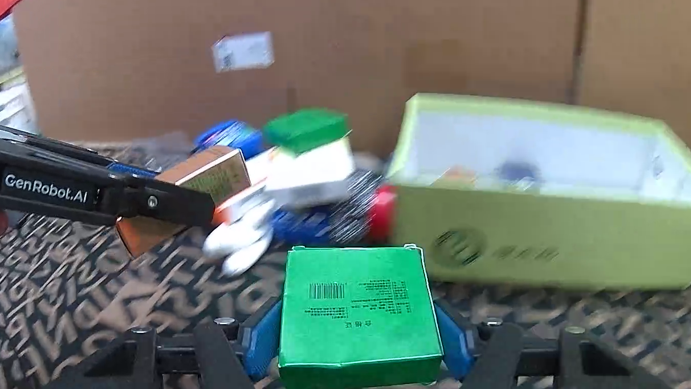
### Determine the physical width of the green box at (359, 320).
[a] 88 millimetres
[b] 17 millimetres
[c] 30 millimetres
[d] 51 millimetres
[d] 51 millimetres

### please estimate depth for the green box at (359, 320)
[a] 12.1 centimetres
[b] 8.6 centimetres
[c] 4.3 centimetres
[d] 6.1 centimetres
[a] 12.1 centimetres

